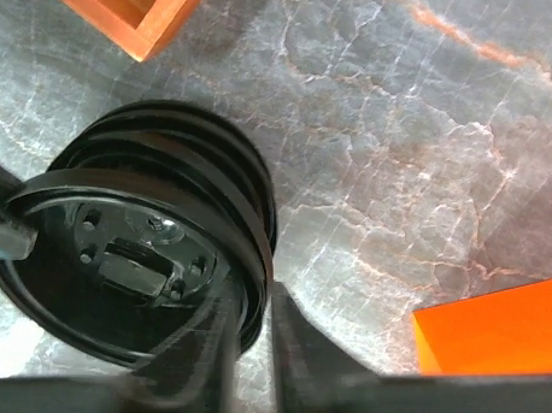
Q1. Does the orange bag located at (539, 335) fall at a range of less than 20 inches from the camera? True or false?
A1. true

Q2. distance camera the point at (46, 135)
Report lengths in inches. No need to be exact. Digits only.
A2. 8

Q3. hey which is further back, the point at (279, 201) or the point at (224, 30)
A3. point at (279, 201)

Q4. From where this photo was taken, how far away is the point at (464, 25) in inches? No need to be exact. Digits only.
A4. 8

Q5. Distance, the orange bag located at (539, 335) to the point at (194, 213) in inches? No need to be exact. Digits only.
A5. 7

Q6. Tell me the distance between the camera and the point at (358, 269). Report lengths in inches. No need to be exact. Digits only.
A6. 9

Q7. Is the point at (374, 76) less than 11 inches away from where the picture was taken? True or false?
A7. true

